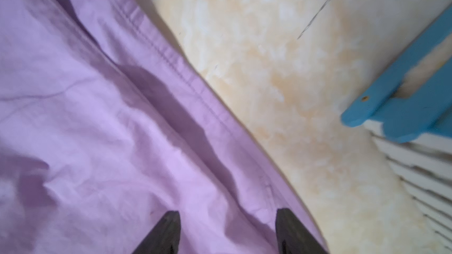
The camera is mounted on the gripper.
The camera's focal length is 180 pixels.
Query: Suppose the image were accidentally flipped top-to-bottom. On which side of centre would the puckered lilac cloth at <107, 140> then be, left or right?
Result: Left.
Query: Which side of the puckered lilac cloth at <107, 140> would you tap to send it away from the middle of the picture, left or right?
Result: Right.
